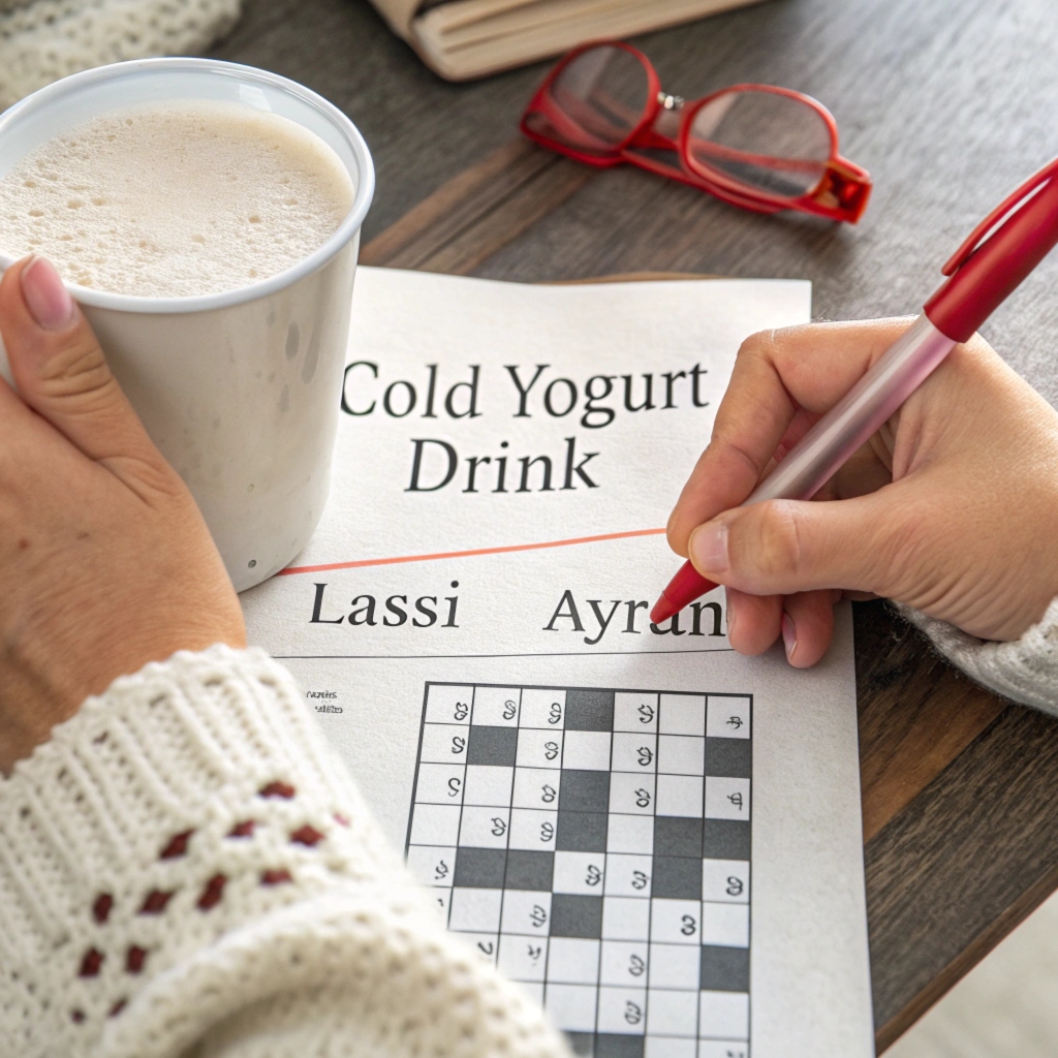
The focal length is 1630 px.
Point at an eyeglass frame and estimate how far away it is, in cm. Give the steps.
Pixel: (820, 199)
Opposite edges: (534, 94), (868, 195)
Size in pixels = sqrt((868 - 534)**2 + (195 - 94)**2) = 349 px
Physical size ~ 13.0 cm
Depth = focal length * physical size / size in pixels = 1630 * 13.0 / 349 = 60.7 cm
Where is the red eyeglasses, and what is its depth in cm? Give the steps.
Pixel: (699, 133)
Opposite edges: (537, 92), (868, 181)
Size in pixels = sqrt((868 - 537)**2 + (181 - 92)**2) = 343 px
Physical size ~ 13.0 cm
Depth = focal length * physical size / size in pixels = 1630 * 13.0 / 343 = 61.8 cm
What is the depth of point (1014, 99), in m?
0.632
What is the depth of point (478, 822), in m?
0.462
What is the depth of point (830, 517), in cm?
46.6
